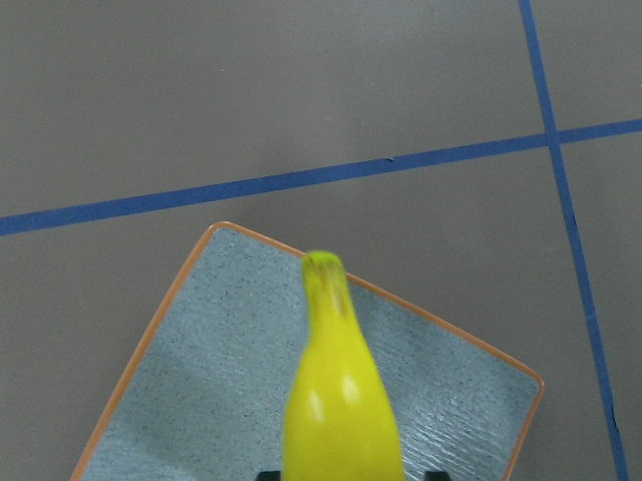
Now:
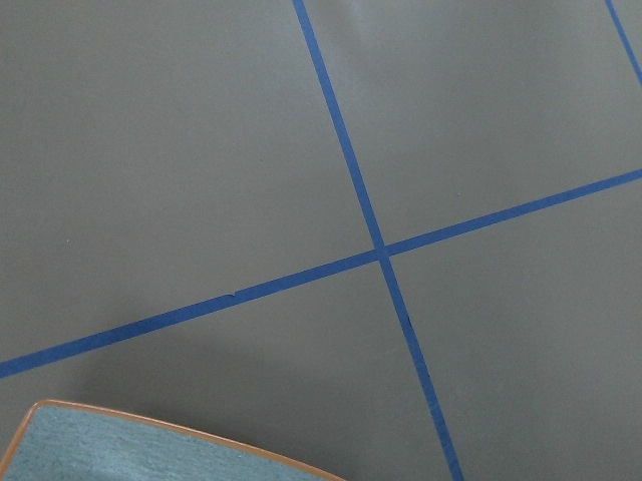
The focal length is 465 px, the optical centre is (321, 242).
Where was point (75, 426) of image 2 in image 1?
[249, 257]
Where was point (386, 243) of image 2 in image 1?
[558, 128]
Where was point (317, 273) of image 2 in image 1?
[482, 149]
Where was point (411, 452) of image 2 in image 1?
[562, 360]
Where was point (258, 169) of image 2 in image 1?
[428, 22]
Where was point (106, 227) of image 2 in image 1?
[263, 64]
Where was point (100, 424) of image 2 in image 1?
[275, 260]
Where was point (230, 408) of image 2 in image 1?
[379, 282]
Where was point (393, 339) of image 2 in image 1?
[555, 236]
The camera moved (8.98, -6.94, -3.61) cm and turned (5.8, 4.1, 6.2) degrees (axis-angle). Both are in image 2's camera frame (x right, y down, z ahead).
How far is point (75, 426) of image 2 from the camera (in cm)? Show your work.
Match in image 1: (249, 257)
Lens distortion: small
Corrected for the turn = (249, 257) rotated by (-5.8, -4.1, -6.2) degrees = (218, 315)
Shift in x = 218 - 75 = 143 px
Pixels from centre = 218 - 321 = -103 px
Depth = (focal length * move right - pixels from centre * move ahead) / shift = (465 * 8.98 - (-103) * (-3.61)) / 143 = (4175.7 - 371.83) / 143 = 3803.87 / 143 = 26.6 cm
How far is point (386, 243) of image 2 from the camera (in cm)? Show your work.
Match in image 1: (558, 128)
Lens distortion: small
Corrected for the turn = (558, 128) rotated by (-5.8, -4.1, -6.2) degrees = (503, 158)
Shift in x = 503 - 386 = 117 px
Pixels from centre = 503 - 321 = 182 px
Depth = (focal length * move right - pixels from centre * move ahead) / shift = (465 * 8.98 - 182 * (-3.61)) / 117 = (4175.7 - (-657.02)) / 117 = 4832.72 / 117 = 41.3 cm
